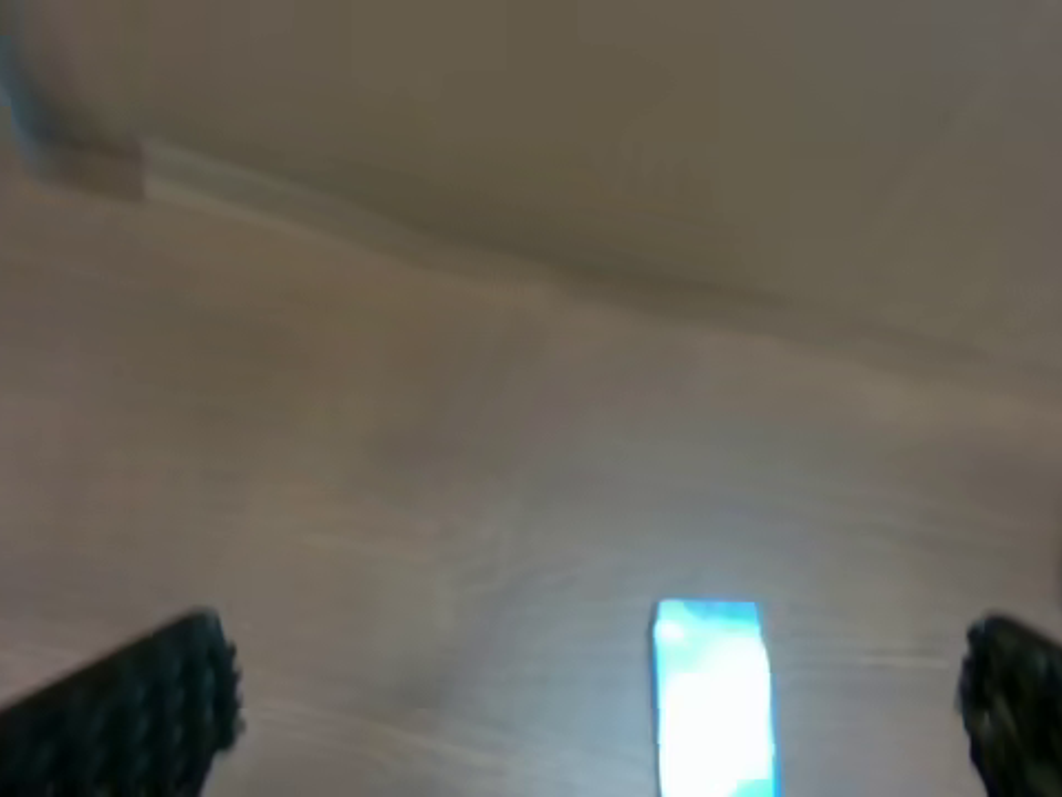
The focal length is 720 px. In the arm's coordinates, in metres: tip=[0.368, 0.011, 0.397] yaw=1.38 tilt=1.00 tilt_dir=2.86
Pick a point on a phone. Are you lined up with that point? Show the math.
Phone: pixel (713, 700)
Where the gripper would land, going straight down: (482, 790)
Offset right in the image ≈ 0.148 m
Offset up in the image ≈ 0.054 m
Image right, in the arm's axes = (cos(yaw), sin(yaw)) = (cos(1.38), sin(1.38)) = (0.190, 0.982)
Image up, in the arm's axes = (-sin(yaw), cos(yaw)) = (-0.982, 0.190)
Move = offset right · image right + offset up · image up = 0.148 · (0.190, 0.982) + 0.054 · (-0.982, 0.190) = (-0.025, 0.156) m
Target = tip + move = (0.368, 0.011) + (-0.025, 0.156) = (0.343, 0.167) m
Length of the move = √((-0.025)² + 0.156²) = 0.158 m
Lined up (within 0.02 m)? 0.158 ≥ 0.02, so no
